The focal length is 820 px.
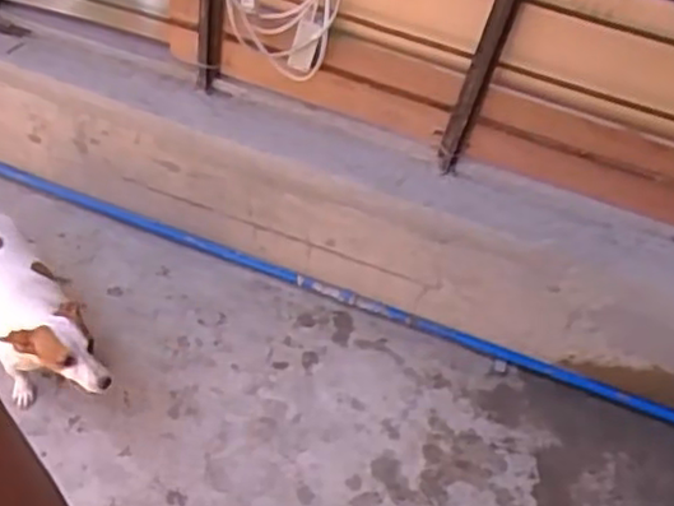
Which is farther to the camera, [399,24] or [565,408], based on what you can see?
[565,408]

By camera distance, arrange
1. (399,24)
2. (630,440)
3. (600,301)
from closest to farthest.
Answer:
(399,24) → (600,301) → (630,440)

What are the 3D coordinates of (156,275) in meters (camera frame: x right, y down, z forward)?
(-0.419, 0.052, 1.854)

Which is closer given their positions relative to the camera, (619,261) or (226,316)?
(619,261)

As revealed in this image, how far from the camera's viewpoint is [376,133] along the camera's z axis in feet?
5.295

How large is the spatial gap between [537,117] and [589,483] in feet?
2.434

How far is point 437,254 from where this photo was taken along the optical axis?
1.665 m

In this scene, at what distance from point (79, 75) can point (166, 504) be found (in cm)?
87.7

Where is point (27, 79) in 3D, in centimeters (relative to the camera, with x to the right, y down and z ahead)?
(-64.5, -36.1, 164.8)

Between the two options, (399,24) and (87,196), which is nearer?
(399,24)

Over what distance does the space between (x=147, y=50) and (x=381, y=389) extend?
862mm

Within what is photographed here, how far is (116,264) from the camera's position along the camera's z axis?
1873mm

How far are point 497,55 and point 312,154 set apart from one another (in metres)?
0.436

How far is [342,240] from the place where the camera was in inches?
67.67

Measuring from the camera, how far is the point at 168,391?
1.677m

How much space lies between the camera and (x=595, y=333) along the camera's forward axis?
1.670 meters

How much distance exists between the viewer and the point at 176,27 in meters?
1.591

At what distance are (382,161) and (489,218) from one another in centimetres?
23.7

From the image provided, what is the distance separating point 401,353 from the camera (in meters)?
1.807

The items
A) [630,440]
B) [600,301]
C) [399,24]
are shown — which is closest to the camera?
[399,24]

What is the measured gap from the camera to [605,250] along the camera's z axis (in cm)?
154.9

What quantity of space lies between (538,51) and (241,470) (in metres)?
0.946

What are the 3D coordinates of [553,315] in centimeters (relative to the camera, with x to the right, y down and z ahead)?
(42.6, 12.3, 166.9)
